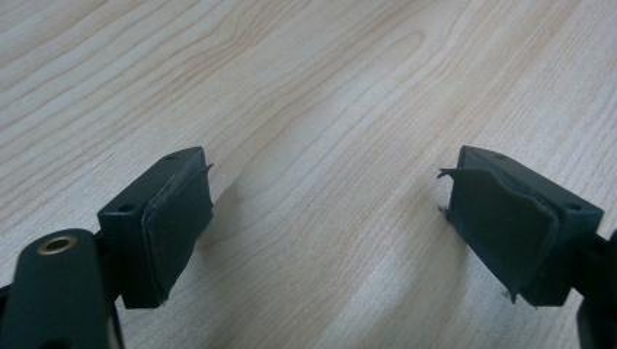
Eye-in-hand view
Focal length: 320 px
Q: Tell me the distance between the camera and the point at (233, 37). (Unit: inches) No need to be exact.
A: 5 in.
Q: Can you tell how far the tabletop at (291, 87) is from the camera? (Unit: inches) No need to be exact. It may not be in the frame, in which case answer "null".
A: 5 in.
